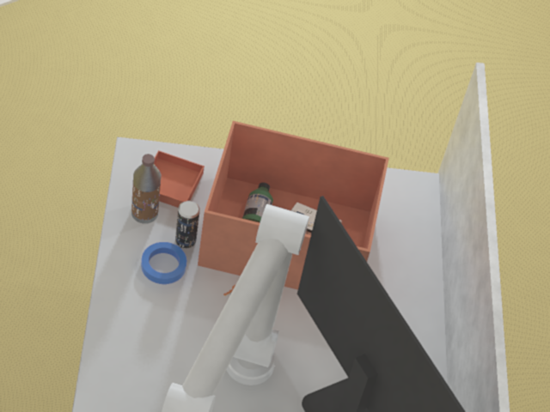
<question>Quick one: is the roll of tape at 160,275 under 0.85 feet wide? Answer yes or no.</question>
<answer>yes</answer>
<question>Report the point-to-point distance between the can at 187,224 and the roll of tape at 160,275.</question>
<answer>around 0.5 feet</answer>
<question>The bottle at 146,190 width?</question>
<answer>around 0.2 feet</answer>
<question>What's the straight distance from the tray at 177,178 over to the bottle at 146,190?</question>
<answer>around 0.7 feet</answer>
